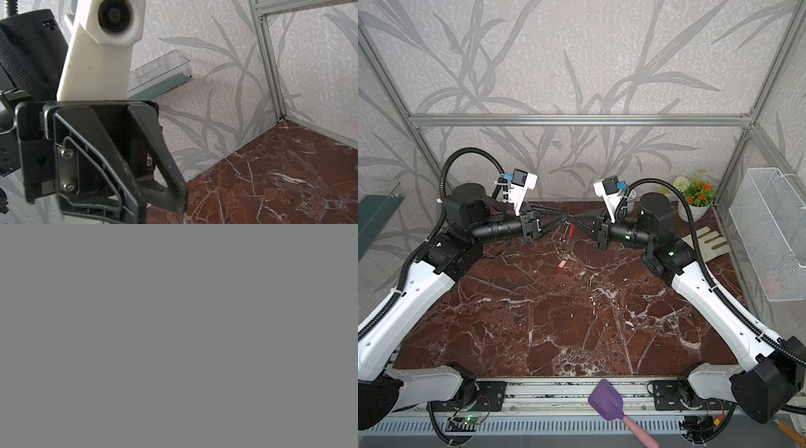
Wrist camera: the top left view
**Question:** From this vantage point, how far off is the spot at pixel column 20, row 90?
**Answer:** The camera is 19.1 centimeters from the spot at pixel column 20, row 90.

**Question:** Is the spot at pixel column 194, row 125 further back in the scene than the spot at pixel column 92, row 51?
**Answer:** Yes

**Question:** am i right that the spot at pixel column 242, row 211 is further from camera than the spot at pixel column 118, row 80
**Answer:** Yes

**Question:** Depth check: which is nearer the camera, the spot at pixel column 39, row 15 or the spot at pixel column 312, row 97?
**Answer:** The spot at pixel column 39, row 15, by the look of it.

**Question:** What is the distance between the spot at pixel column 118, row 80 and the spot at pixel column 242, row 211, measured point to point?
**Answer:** roughly 52.7 centimeters

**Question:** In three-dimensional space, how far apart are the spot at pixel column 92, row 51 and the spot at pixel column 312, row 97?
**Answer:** Straight line: 73.3 centimeters.

